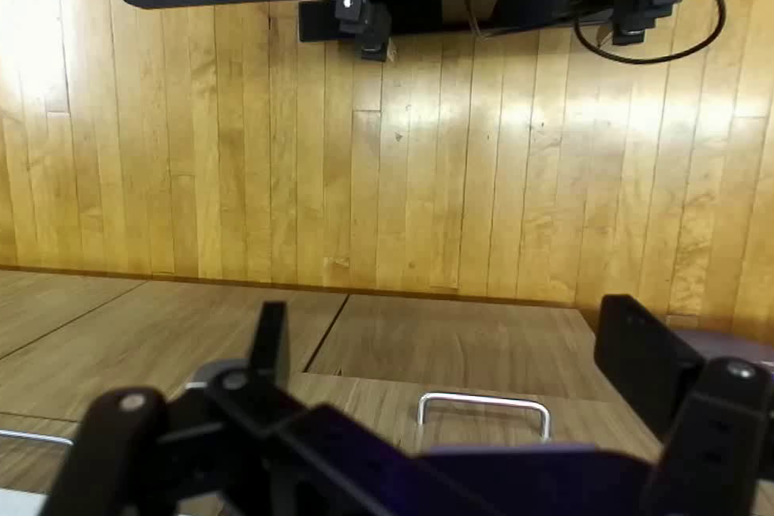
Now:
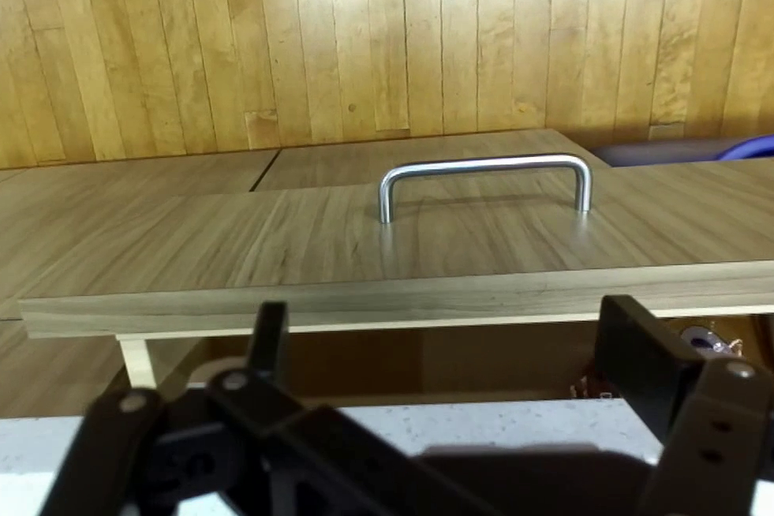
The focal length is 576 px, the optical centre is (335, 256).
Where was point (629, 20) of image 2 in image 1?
[651, 227]
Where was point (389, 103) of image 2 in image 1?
[443, 266]
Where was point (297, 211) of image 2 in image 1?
[364, 402]
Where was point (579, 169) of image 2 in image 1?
[542, 414]
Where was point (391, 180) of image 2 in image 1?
[426, 401]
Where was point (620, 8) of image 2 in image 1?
[644, 217]
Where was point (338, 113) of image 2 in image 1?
[399, 267]
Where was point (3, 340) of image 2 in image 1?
hidden
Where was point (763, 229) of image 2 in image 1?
hidden
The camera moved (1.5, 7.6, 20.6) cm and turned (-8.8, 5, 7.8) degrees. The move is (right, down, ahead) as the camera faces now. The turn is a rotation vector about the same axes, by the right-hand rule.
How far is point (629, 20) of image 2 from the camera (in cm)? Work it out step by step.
In image 1: (651, 227)
Lens distortion: small
With the camera's turn undone = (651, 227) rotated by (8.8, -5, -7.8) degrees = (583, 101)
Shift in y = 101 - 20 = 81 px
Pixels from centre = 101 - 256 = -155 px
Depth = (focal length × move down - pixels from centre × move ahead) / shift = (576 × 7.6 - (-155) × 20.6) / 81 = (4377.6 - (-3193)) / 81 = 7570.6 / 81 = 93.5 cm
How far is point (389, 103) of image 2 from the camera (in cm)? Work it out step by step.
In image 1: (443, 266)
Lens distortion: small
With the camera's turn undone = (443, 266) rotated by (8.8, -5, -7.8) degrees = (387, 166)
Shift in y = 166 - 103 = 63 px
Pixels from centre = 166 - 256 = -90 px
Depth = (focal length × move down - pixels from centre × move ahead) / shift = (576 × 7.6 - (-90) × 20.6) / 63 = (4377.6 - (-1854)) / 63 = 6231.6 / 63 = 98.9 cm
